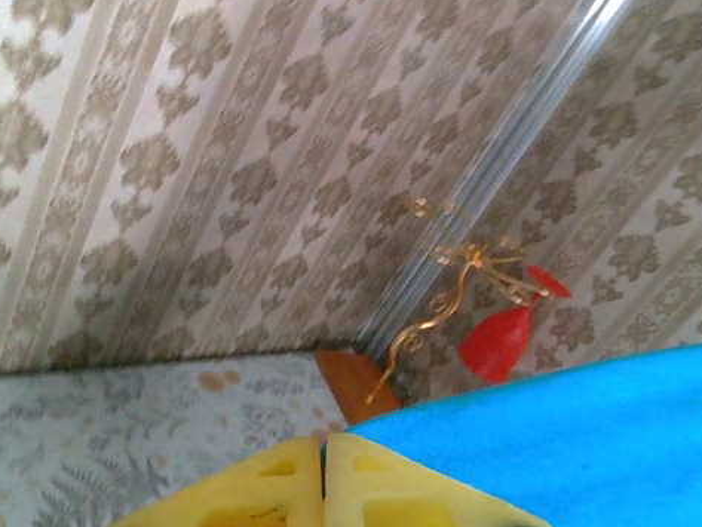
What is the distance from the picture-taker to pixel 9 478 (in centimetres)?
54.7

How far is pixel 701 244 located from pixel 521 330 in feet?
0.836

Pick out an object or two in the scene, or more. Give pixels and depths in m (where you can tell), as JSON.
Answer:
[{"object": "cloth", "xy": [621, 460]}, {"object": "red ornament", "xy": [499, 336], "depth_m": 0.845}]

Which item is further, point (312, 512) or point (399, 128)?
point (399, 128)

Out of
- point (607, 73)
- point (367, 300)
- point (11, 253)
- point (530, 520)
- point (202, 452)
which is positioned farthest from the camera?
point (367, 300)

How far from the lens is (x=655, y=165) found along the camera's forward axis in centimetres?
82.3

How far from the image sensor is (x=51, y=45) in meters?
0.464

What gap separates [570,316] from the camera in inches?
35.02

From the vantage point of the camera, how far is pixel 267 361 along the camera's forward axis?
0.922m

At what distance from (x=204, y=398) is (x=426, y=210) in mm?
451

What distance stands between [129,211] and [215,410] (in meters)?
0.306

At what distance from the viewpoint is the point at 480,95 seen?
0.853 meters

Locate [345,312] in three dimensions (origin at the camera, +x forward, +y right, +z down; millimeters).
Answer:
(1023, -12, 86)

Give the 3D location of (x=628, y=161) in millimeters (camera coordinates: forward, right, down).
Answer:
(845, 395, -146)

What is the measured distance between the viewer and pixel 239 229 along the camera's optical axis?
0.738 m

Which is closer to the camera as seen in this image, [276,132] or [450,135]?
[276,132]

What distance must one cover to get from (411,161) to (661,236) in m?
0.356

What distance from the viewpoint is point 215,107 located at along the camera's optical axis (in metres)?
0.600
